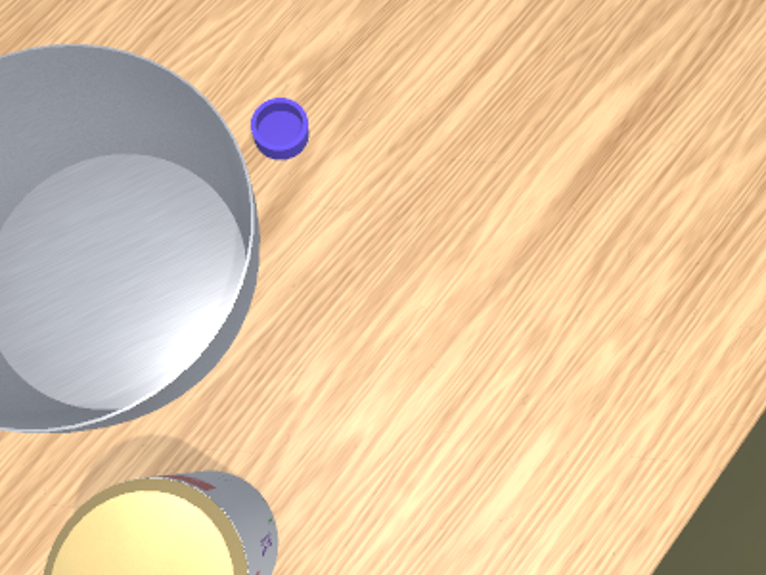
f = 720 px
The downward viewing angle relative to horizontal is 77 degrees.
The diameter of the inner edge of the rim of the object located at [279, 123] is 25 millimeters.
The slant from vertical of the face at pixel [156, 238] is 90 degrees.
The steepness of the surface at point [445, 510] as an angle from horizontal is 0 degrees.
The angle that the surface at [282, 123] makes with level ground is 1 degree.
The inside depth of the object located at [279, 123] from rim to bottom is 10 millimeters.
